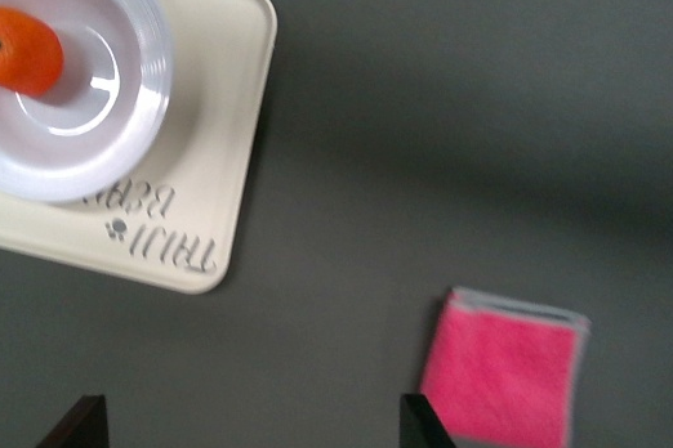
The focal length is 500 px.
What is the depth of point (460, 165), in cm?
42.0
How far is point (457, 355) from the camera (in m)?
0.412
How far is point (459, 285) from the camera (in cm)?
42.6
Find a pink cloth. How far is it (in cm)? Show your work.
Pixel: (499, 370)
Opposite edges: (429, 355), (573, 387)
Size in the image = √((573 − 429)² + (387 − 355)²) = 148 px
True size ≈ 11.8 cm
Depth = focal length × true size ÷ size in the image = 500 × 11.8 ÷ 148 = 39.9 cm
